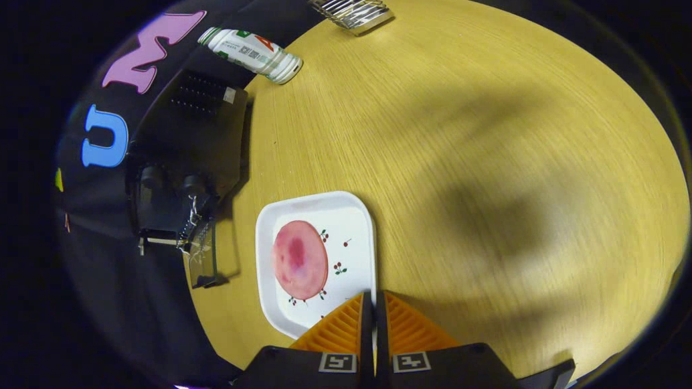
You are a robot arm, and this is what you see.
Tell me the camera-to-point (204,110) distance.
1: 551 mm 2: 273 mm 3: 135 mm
2
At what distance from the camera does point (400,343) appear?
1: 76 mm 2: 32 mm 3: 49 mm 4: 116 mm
1
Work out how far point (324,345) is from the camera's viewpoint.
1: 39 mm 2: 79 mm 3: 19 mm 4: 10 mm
2
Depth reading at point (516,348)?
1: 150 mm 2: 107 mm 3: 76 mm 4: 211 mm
3
